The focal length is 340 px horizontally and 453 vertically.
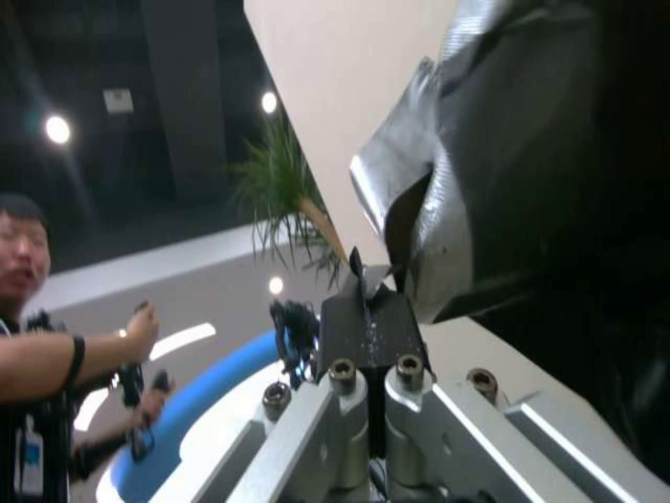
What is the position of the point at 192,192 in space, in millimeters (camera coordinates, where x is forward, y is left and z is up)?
(4117, 1712, 570)

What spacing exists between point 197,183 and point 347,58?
3716 millimetres

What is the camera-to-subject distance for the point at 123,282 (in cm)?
347.8

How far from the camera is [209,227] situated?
396.5cm

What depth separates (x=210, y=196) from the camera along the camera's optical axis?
424.3 centimetres

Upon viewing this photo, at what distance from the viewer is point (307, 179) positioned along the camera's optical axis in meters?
1.535

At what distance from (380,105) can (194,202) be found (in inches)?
154.37

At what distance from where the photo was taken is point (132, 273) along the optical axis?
3535mm

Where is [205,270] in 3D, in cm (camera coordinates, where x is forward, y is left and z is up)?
(367.0, 138.9, -12.6)

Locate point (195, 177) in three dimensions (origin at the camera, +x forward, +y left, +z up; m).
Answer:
(4.020, 1.647, 0.686)

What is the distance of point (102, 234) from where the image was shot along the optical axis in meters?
3.727

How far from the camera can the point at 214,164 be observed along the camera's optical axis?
402.7 cm

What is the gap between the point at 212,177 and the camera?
4094mm

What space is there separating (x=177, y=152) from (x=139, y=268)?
1027mm

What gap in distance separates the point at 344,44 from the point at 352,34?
3.9 cm

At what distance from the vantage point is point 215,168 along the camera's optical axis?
159.44 inches
